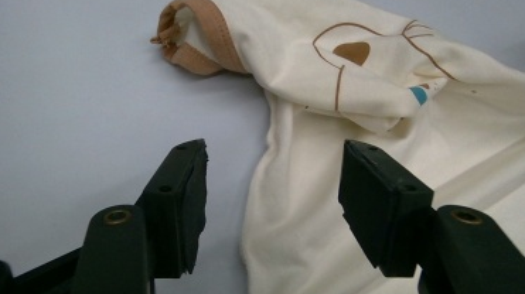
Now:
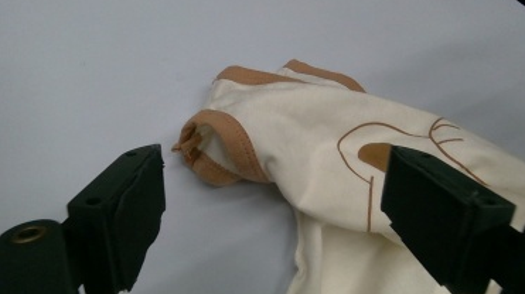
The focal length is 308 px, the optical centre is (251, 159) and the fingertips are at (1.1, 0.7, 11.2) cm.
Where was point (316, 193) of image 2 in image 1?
[288, 76]
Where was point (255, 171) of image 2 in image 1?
[228, 50]
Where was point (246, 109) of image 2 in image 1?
out of view
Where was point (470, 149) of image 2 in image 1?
[440, 42]
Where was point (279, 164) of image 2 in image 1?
[252, 43]
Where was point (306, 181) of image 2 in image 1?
[279, 66]
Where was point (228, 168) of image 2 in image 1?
[204, 51]
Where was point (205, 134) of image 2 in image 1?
[184, 24]
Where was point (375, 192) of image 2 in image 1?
[345, 76]
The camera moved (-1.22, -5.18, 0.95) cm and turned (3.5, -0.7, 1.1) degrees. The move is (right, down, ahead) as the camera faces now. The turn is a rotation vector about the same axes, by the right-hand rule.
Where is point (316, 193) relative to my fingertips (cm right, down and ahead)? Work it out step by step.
In image 1: (288, 76)
Lens distortion: small
Corrected for the turn = (288, 76) rotated by (-3.5, 0.7, -1.1) degrees = (290, 95)
Disparity in y = 95 - 193 = -98 px
Pixels from centre = 95 - 159 = -64 px
Depth = (focal length * move down - pixels from centre * move ahead) / disparity = (308 * (-5.18) - (-64) * 0.95) / (-98) = (-1595.44 - (-60.8)) / (-98) = -1534.64 / (-98) = 15.7 cm
Right of the camera = (x - centre x) * depth / focal length = (316 - 251) * 15.7 / 308 = 3.3 cm
Down from the camera = (y - centre y) * depth / focal length = (193 - 159) * 15.7 / 308 = 1.7 cm
From the fingertips = (right, down, depth) - fingertips = (3.3, 1.7, 15.7) - (1.1, 0.7, 11.2) = (2.2, 1.0, 4.5) cm
Is that point where the fingertips would close? no
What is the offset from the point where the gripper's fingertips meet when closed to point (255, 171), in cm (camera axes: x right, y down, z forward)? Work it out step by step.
In image 1: (228, 50)
Lens distortion: small
Corrected for the turn = (228, 50) rotated by (-3.5, 0.7, -1.1) degrees = (230, 71)
Disparity in y = 71 - 171 = -100 px
Pixels from centre = 71 - 159 = -88 px
Depth = (focal length * move down - pixels from centre * move ahead) / disparity = (308 * (-5.18) - (-88) * 0.95) / (-100) = (-1595.44 - (-83.6)) / (-100) = -1511.84 / (-100) = 15.1 cm
Right of the camera = (x - centre x) * depth / focal length = (255 - 251) * 15.1 / 308 = 0.2 cm
Down from the camera = (y - centre y) * depth / focal length = (171 - 159) * 15.1 / 308 = 0.6 cm
From the fingertips = (right, down, depth) - fingertips = (0.2, 0.6, 15.1) - (1.1, 0.7, 11.2) = (-0.9, -0.1, 3.9) cm
Is that point where the fingertips would close? no
